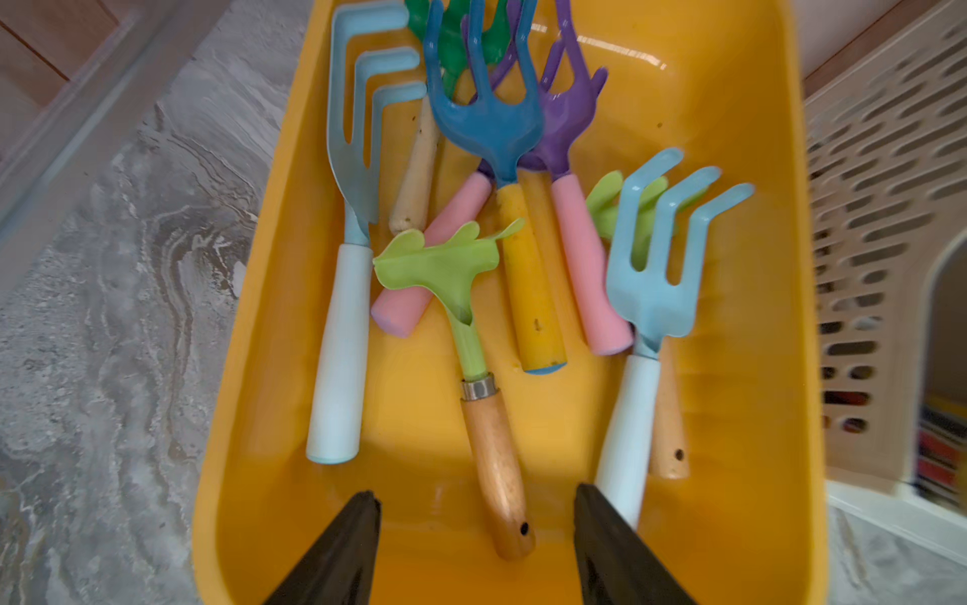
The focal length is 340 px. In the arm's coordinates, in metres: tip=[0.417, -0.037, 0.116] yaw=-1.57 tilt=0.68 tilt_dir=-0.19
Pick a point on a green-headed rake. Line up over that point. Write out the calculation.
Green-headed rake: at (491, 461)
Going straight down, the gripper lands at: (448, 442)
Gap right in the picture ≈ 0.020 m
Gap up in the picture ≈ -0.005 m
Picture right, in the arm's axes = (cos(yaw), sin(yaw)) = (cos(-1.57), sin(-1.57)) = (0.001, -1.000)
Picture up, in the arm's axes = (-sin(yaw), cos(yaw)) = (1.000, 0.001)
Move = gap right × picture right + gap up × picture up = 0.020 × (0.001, -1.000) + (-0.005) × (1.000, 0.001) = (-0.005, -0.020) m
Target = tip + move = (0.417, -0.037) + (-0.005, -0.020) = (0.412, -0.057) m
Length of the move = √((-0.005)² + (-0.020)²) = 0.021 m
Lined up already (within 0.02 m)? 0.021 ≥ 0.02, so no
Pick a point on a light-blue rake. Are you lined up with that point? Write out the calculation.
Light-blue rake: at (653, 294)
Going straight down, the gripper lands at: (448, 442)
Gap right in the picture ≈ 0.114 m
Gap up in the picture ≈ 0.077 m
Picture right, in the arm's axes = (cos(yaw), sin(yaw)) = (cos(-1.57), sin(-1.57)) = (0.001, -1.000)
Picture up, in the arm's axes = (-sin(yaw), cos(yaw)) = (1.000, 0.001)
Move = gap right × picture right + gap up × picture up = 0.114 × (0.001, -1.000) + 0.077 × (1.000, 0.001) = (0.077, -0.114) m
Target = tip + move = (0.417, -0.037) + (0.077, -0.114) = (0.494, -0.151) m
Length of the move = √(0.077² + (-0.114)²) = 0.138 m
Lined up (within 0.02 m)? 0.138 ≥ 0.02, so no
